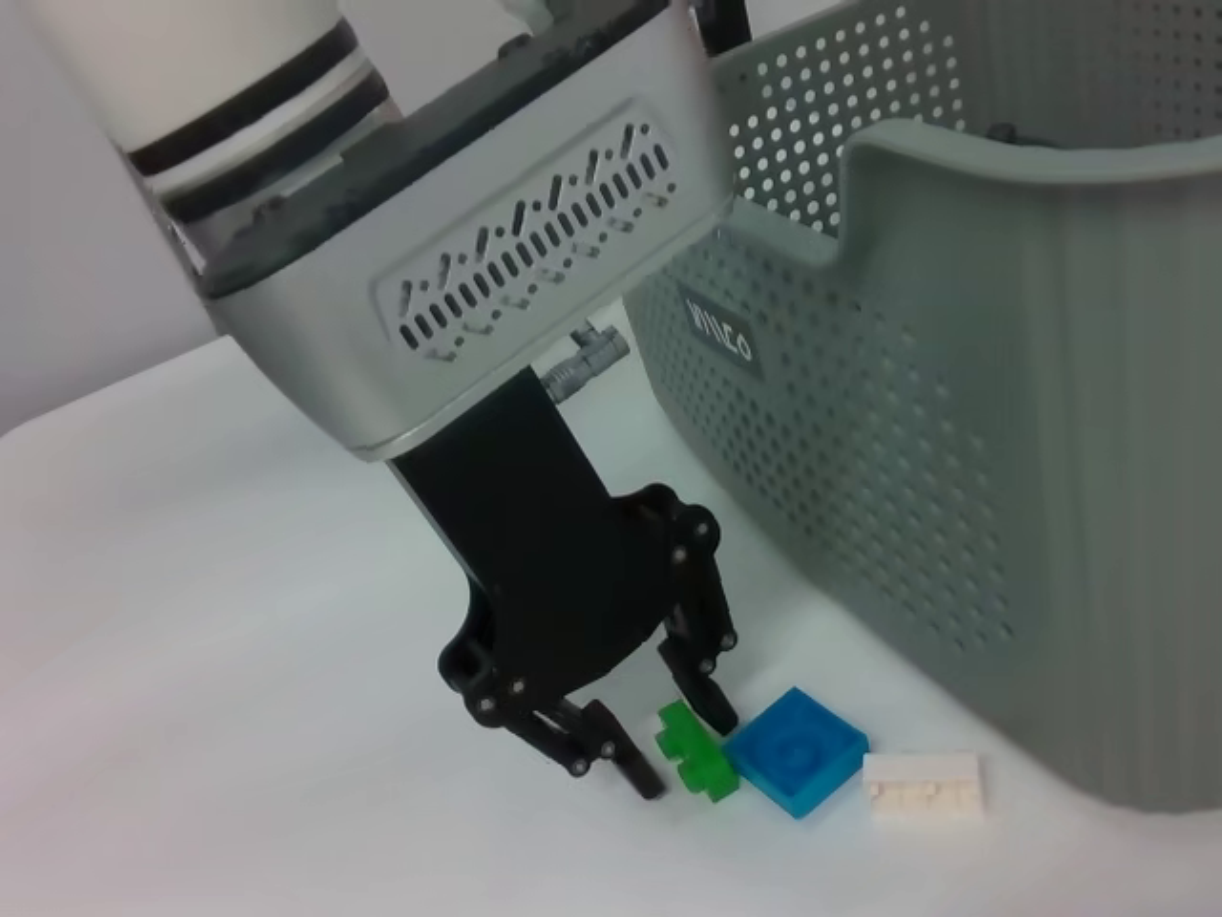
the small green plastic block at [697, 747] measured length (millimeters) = 35
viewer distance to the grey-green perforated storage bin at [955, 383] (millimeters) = 257
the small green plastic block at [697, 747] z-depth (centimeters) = 35
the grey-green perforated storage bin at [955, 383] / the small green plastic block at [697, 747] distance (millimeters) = 151
